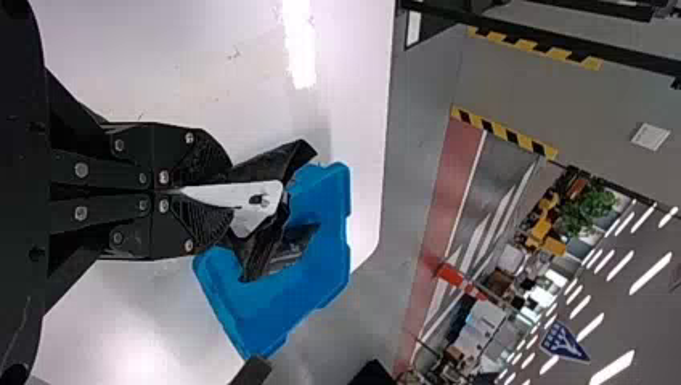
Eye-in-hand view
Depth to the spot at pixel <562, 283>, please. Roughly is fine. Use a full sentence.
The distance from the camera to the spot at pixel <562, 283> is 8.2 m.
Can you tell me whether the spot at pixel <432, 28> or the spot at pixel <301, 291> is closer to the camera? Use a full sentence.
Depth-wise, of the spot at pixel <432, 28> and the spot at pixel <301, 291>, the nearer is the spot at pixel <301, 291>.
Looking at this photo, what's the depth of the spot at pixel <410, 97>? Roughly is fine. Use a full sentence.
Measured from the camera, the spot at pixel <410, 97> is 2.2 m away.
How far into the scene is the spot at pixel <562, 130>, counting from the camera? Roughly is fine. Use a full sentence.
Relative to the camera, the spot at pixel <562, 130> sits at a depth of 2.2 m.
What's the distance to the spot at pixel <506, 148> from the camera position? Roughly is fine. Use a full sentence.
In camera coordinates, the spot at pixel <506, 148> has a depth of 4.4 m.
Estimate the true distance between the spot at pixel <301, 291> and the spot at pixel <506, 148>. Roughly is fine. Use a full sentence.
The distance separating the spot at pixel <301, 291> and the spot at pixel <506, 148> is roughly 4.4 m.
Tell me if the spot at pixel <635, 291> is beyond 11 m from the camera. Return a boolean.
false
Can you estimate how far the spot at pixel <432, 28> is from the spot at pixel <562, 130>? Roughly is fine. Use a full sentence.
In the real scene, the spot at pixel <562, 130> and the spot at pixel <432, 28> are separated by 1.0 m, point to point.
